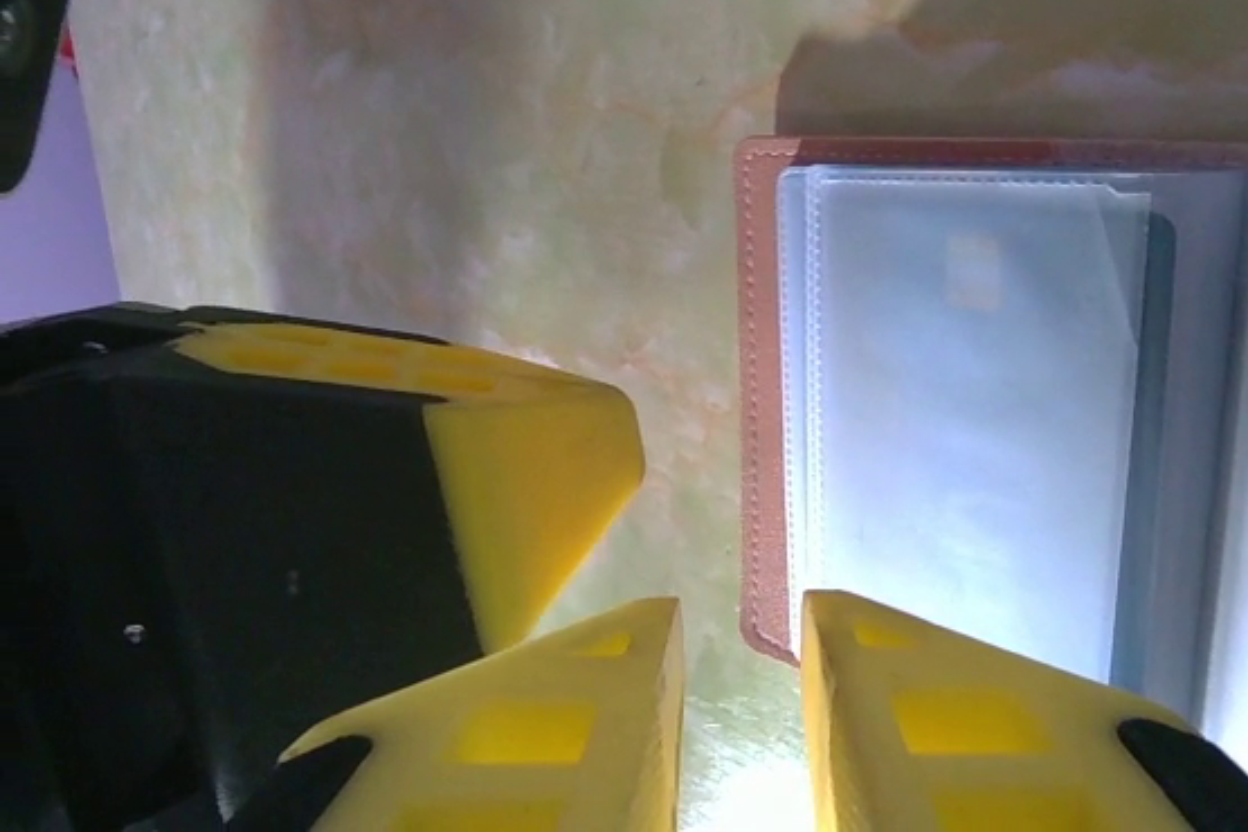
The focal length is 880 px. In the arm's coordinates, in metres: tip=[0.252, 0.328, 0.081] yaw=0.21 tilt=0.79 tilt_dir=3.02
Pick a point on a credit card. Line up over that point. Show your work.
Credit card: pixel (1152, 430)
Spot straight below the gripper: (980, 484)
Error right in the picture ≈ 0.023 m
Error up in the picture ≈ 0.013 m
Picture right, in the arm's axes = (cos(yaw), sin(yaw)) = (cos(0.21), sin(0.21)) = (0.978, 0.208)
Picture up, in the arm's axes = (-sin(yaw), cos(yaw)) = (-0.208, 0.978)
Move = error right × picture right + error up × picture up = 0.023 × (0.978, 0.208) + 0.013 × (-0.208, 0.978) = (0.020, 0.017) m
Target = tip + move = (0.252, 0.328) + (0.020, 0.017) = (0.272, 0.345) m
Distance to move = √(0.020² + 0.017²) = 0.026 m
Lined up to begin with (within 0.02 m)? 0.026 ≥ 0.02, so no
